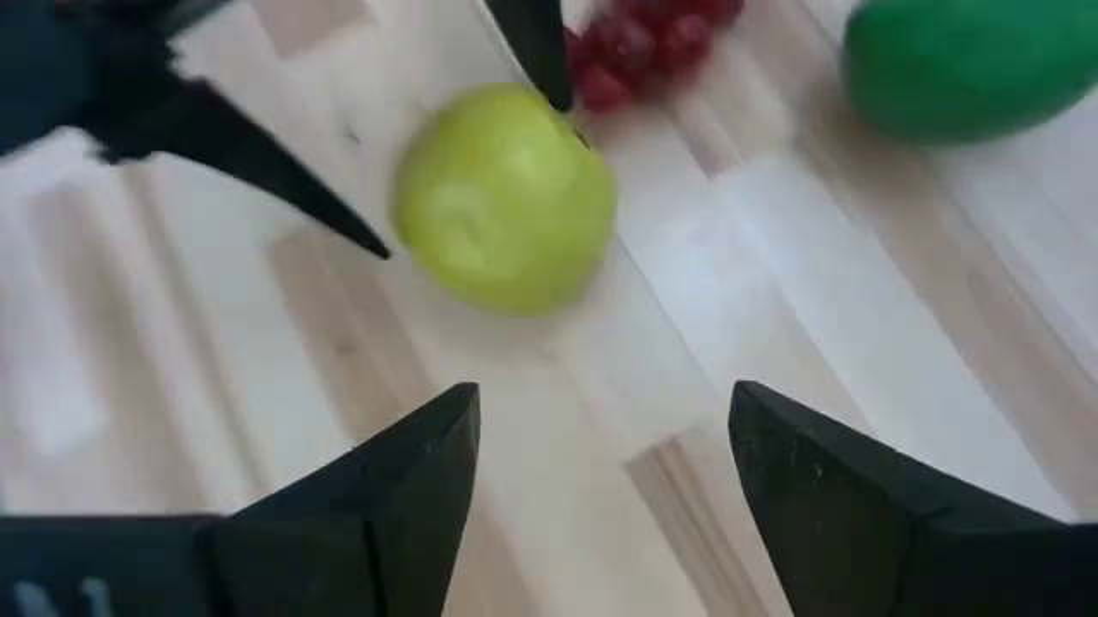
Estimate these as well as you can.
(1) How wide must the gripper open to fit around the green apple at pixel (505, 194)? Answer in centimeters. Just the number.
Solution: 7.1
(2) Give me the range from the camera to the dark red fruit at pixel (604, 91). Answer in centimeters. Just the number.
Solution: 21.4
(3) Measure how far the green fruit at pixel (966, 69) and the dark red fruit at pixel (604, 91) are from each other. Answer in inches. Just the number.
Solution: 4.7
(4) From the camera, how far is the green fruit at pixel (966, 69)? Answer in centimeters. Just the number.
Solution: 17.7
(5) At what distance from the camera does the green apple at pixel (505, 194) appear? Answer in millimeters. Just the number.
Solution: 166
